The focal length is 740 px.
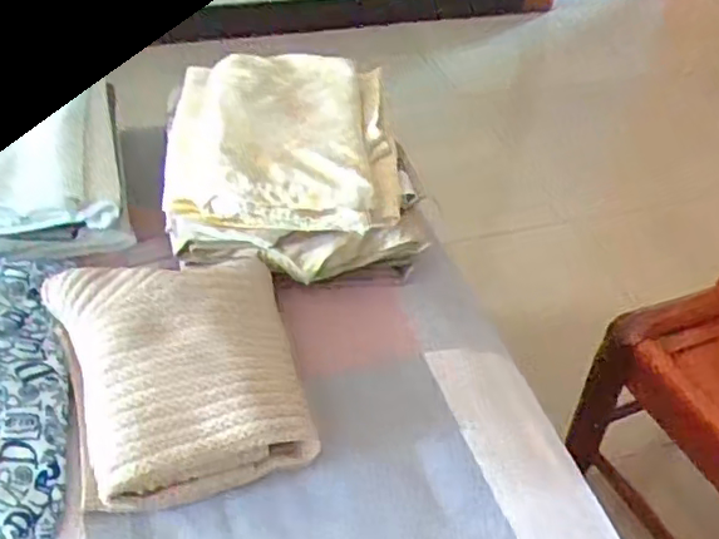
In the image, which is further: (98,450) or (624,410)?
(624,410)

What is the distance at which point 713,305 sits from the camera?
1.02m

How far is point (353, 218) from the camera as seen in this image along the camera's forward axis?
679 mm

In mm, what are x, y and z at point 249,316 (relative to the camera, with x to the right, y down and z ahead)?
(-97, 41, 650)

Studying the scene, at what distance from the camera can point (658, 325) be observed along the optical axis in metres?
1.00

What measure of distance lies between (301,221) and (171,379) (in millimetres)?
189

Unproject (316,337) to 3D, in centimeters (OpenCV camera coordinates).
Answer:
(-3.8, 6.1, 66.5)

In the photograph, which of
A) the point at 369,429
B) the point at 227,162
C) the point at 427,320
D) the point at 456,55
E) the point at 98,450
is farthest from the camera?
the point at 456,55

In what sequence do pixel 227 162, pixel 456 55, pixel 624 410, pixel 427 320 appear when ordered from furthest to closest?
pixel 456 55 → pixel 624 410 → pixel 427 320 → pixel 227 162

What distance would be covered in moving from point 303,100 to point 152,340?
0.33 meters

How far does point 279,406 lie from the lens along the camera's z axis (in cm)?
57.5

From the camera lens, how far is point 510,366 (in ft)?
2.31

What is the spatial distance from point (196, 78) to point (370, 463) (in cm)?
49.4

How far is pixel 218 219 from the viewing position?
2.283ft

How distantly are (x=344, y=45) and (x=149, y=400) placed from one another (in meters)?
1.62

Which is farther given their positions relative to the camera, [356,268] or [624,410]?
[624,410]

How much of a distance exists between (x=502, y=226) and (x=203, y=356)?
1080 millimetres

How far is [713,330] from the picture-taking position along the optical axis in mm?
1000

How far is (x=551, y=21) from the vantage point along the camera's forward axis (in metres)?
2.43

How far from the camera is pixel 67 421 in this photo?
58.8cm

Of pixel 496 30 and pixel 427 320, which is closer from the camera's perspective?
pixel 427 320

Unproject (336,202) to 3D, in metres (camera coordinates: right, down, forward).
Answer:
(-0.021, -0.061, 0.674)

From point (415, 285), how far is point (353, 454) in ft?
0.70
